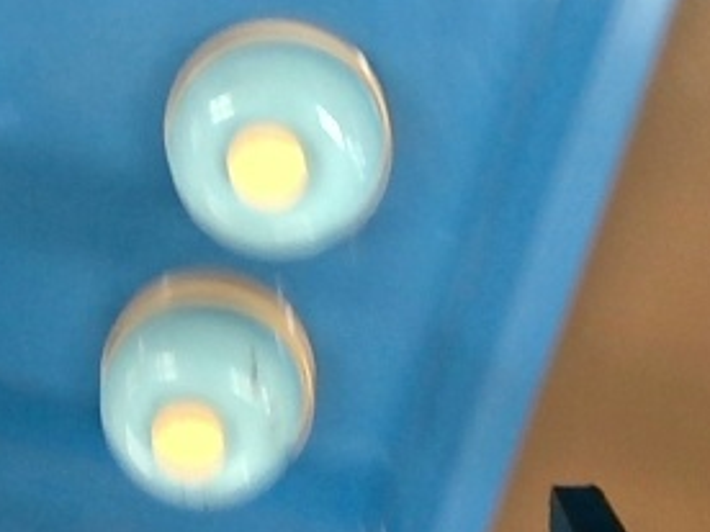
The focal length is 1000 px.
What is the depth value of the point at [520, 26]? approx. 27.7 cm
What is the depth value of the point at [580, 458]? approx. 32.6 cm
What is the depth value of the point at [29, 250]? approx. 30.3 cm
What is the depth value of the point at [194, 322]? approx. 28.4 cm
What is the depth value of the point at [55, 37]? approx. 28.0 cm
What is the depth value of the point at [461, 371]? approx. 29.8 cm
